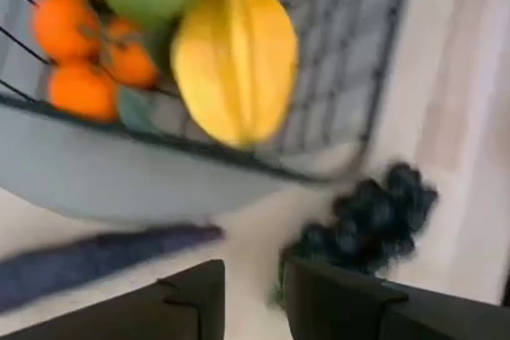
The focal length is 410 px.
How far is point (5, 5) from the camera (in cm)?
29.9
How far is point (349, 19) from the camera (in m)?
0.33
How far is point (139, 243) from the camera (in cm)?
31.4
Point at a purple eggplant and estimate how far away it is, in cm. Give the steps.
Position in the image: (48, 270)
Edge pixels: (87, 238), (100, 277)
Size in the image = sqrt((100 - 87)**2 + (277 - 238)**2) = 41 px
True size ~ 3.3 cm
Distance = focal length * true size / size in the image = 410 * 3.3 / 41 = 33.0 cm
